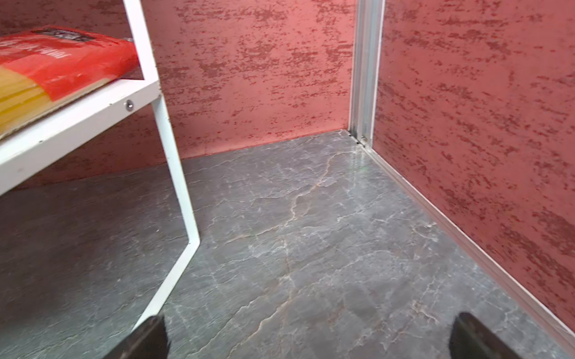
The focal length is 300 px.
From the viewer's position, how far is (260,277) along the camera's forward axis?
287 mm

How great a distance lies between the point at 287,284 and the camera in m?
0.279

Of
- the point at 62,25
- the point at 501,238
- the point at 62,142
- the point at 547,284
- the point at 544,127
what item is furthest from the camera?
the point at 62,25

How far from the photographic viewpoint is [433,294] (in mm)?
261

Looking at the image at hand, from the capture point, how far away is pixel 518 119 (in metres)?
0.279

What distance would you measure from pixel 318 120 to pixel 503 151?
0.300 metres

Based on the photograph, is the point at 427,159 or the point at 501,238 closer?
the point at 501,238

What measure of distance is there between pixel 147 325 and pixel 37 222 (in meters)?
0.372

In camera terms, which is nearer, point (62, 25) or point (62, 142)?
point (62, 142)

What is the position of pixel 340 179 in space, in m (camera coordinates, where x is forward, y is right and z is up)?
(0.399, 0.071, 0.001)

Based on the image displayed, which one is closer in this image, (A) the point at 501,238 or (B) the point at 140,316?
(B) the point at 140,316

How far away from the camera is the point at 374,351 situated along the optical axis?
0.228 metres

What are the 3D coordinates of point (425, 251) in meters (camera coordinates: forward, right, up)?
(0.298, 0.137, -0.067)

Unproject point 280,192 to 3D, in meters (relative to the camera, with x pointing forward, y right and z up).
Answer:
(0.388, -0.008, -0.015)

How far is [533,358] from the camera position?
0.215 m

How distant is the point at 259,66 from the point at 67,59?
29.3 centimetres

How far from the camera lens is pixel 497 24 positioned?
10.92 inches

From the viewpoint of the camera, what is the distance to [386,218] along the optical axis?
13.34 inches

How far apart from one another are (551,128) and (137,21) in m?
0.341

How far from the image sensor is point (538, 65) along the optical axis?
250 mm

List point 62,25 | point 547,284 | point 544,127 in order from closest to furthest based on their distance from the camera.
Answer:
point 544,127
point 547,284
point 62,25

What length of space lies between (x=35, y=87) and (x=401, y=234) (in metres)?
0.315

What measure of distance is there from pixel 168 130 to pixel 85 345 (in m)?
0.167
